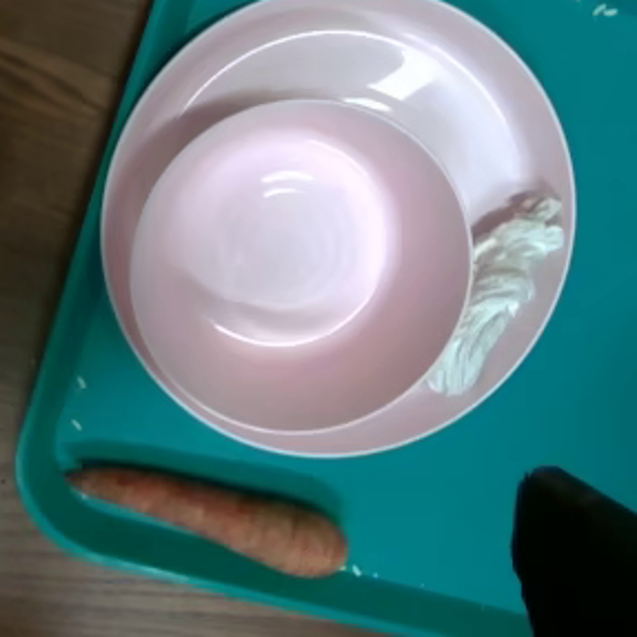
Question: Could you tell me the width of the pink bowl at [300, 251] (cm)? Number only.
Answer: 12.4

